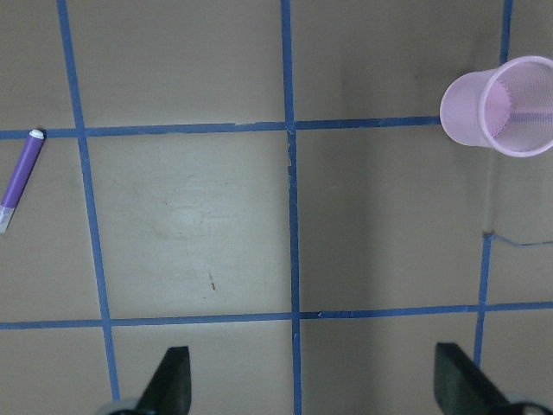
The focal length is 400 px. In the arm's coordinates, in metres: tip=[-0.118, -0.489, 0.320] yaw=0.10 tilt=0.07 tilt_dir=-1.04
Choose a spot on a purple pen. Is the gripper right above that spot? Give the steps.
Purple pen: pixel (35, 138)
Spot straight below the gripper: (282, 208)
Gap right in the image: about -0.273 m
Gap up in the image: about 0.088 m
Image right, in the arm's axes = (cos(yaw), sin(yaw)) = (cos(0.10), sin(0.10)) = (0.995, 0.100)
Image up, in the arm's axes = (-sin(yaw), cos(yaw)) = (-0.100, 0.995)
Move = gap right * image right + gap up * image up = -0.273 * (0.995, 0.100) + 0.088 * (-0.100, 0.995) = (-0.280, 0.060) m
Target = tip + move = (-0.118, -0.489) + (-0.280, 0.060) = (-0.398, -0.429) m
Length of the move = sqrt((-0.280)^2 + 0.060^2) = 0.286 m
Lined up (within 0.02 m)? 0.286 >= 0.02, so no
